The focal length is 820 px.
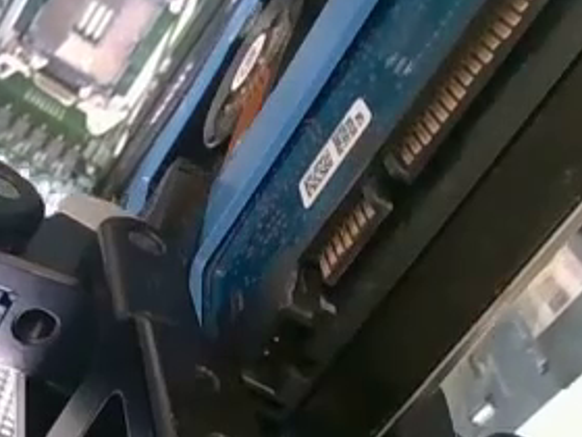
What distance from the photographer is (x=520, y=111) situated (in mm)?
90

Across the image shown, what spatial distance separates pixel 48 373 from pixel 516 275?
59mm

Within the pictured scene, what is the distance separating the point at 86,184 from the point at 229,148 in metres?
0.318

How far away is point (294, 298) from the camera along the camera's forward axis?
0.100 m

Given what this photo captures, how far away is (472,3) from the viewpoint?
9.2 centimetres

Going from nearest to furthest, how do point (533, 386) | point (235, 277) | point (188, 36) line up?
1. point (235, 277)
2. point (533, 386)
3. point (188, 36)

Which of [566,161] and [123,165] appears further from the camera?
[123,165]

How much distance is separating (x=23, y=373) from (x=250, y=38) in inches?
3.68

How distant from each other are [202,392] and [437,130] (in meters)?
0.039

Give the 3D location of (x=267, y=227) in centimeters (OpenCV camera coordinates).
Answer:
(-0.3, 0.1, 11.3)

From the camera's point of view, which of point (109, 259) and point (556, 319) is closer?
point (109, 259)

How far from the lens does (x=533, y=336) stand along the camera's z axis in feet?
1.268

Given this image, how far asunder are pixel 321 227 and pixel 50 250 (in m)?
0.036

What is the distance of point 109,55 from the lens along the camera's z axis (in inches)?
16.63

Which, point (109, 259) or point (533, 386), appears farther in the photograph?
point (533, 386)

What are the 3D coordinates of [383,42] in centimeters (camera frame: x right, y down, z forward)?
(1.2, -2.2, 10.7)

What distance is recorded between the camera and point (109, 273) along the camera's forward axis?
0.329 ft

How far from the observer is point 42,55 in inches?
16.53

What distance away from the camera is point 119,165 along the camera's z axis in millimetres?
447

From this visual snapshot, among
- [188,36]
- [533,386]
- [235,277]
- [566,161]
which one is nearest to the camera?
[566,161]

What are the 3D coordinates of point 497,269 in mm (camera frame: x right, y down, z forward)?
(23, 6, 95)

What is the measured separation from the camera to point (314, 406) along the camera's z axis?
0.104 metres
